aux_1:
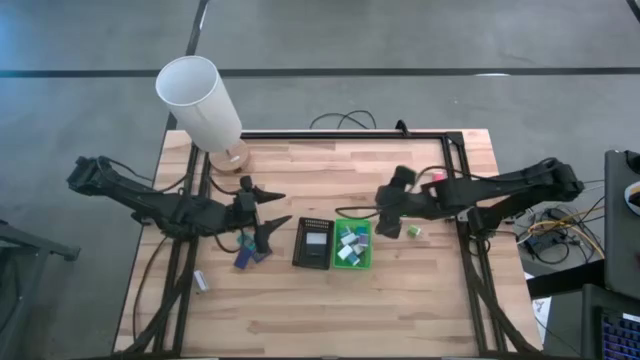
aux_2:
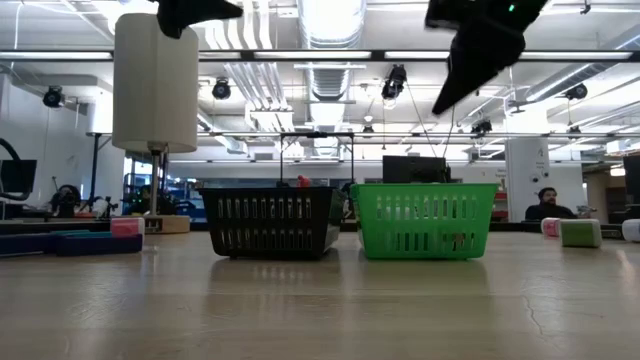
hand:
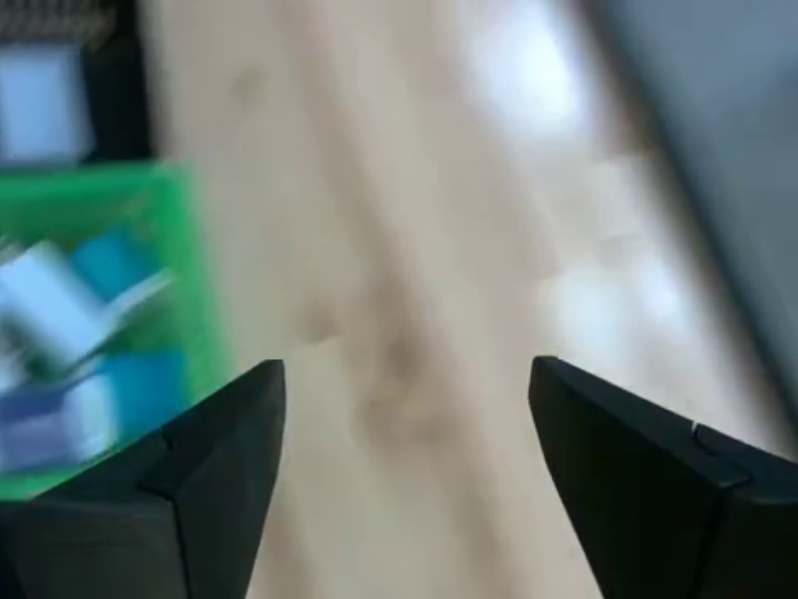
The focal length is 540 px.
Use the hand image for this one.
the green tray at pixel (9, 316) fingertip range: 178 millimeters
